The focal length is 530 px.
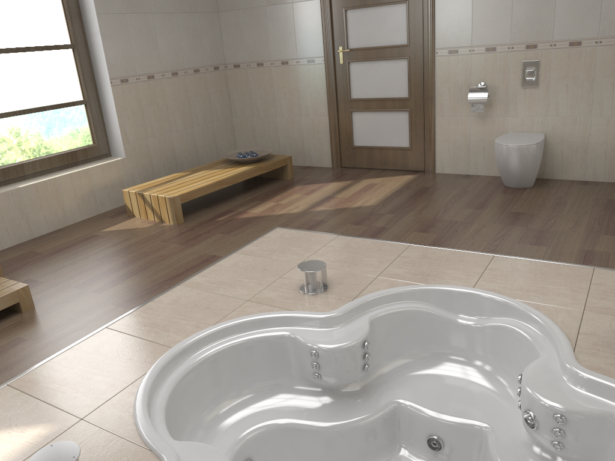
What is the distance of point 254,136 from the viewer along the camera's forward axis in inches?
227

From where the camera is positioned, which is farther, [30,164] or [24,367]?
[30,164]

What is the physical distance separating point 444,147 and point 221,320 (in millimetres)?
2926

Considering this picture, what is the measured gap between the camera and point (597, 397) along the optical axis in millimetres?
1894

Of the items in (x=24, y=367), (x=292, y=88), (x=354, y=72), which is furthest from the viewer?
(x=292, y=88)

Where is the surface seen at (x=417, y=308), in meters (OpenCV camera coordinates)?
(0.55, 0.39, 2.65)

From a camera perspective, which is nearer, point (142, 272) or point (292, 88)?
point (142, 272)

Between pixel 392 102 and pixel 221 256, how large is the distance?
7.79 feet

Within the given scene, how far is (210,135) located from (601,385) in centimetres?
449

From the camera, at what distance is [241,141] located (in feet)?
19.3

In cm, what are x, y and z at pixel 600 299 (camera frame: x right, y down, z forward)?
(135, 32, 245)

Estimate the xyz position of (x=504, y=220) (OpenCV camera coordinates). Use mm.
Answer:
(1304, -66, 3522)

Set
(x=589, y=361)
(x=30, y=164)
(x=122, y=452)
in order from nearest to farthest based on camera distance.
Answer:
1. (x=122, y=452)
2. (x=589, y=361)
3. (x=30, y=164)

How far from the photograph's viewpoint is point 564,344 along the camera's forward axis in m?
2.10

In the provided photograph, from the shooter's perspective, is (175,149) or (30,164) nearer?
(30,164)

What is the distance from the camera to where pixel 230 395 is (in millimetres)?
2514

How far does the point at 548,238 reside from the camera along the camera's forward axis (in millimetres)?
3180

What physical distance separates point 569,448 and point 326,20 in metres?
4.09

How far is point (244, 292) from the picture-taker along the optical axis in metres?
2.84

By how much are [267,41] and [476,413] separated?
13.6 feet

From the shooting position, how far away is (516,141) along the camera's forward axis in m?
3.99

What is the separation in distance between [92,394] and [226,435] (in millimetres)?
624

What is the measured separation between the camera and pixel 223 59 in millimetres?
5605
